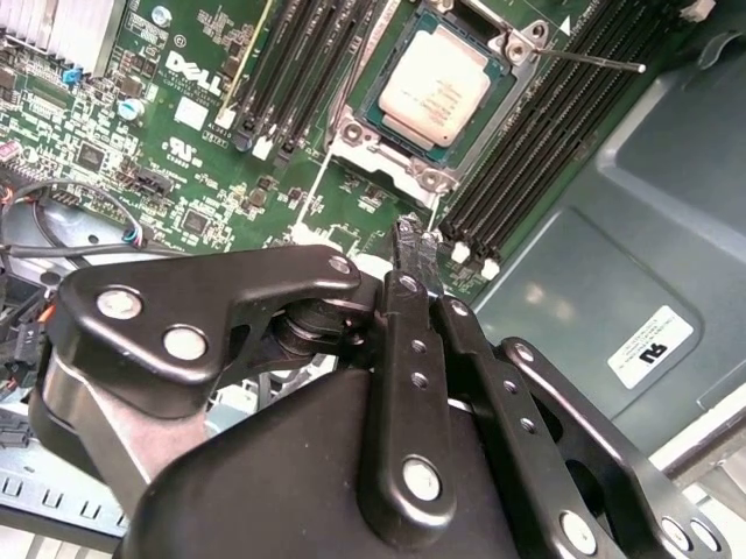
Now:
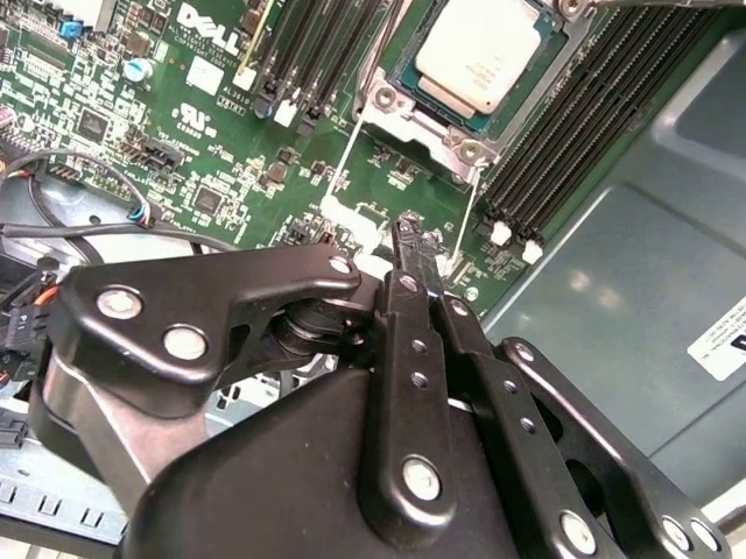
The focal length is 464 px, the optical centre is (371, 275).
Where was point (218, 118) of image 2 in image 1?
[203, 150]
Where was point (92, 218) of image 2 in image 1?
[91, 237]
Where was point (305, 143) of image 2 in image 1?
[283, 172]
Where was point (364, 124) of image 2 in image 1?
[333, 156]
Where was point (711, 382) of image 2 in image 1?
[623, 389]
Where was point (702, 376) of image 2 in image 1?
[616, 384]
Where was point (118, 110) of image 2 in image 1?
[113, 143]
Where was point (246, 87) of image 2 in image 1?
[227, 126]
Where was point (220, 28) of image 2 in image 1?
[204, 72]
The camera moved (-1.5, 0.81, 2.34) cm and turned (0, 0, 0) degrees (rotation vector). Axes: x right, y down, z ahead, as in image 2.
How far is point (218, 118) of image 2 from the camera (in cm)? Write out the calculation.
In image 1: (203, 150)
Lens distortion: small
With the camera's turn undone = (203, 150) rotated by (0, 0, 0) degrees = (203, 150)
Shift in y = 150 − 118 = 32 px
Pixels from centre = 150 − 275 = -125 px
Depth = (focal length × move down − pixels from centre × move ahead) ÷ shift = (464 × 0.81 − (-125) × 2.34) ÷ 32 = (375.84 − (-292.5)) ÷ 32 = 668.34 ÷ 32 = 20.9 cm
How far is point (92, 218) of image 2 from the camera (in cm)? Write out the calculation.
In image 1: (91, 237)
Lens distortion: small
With the camera's turn undone = (91, 237) rotated by (0, 0, 0) degrees = (91, 237)
Shift in y = 237 − 218 = 19 px
Pixels from centre = 237 − 275 = -38 px
Depth = (focal length × move down − pixels from centre × move ahead) ÷ shift = (464 × 0.81 − (-38) × 2.34) ÷ 19 = (375.84 − (-88.92)) ÷ 19 = 464.76 ÷ 19 = 24.5 cm
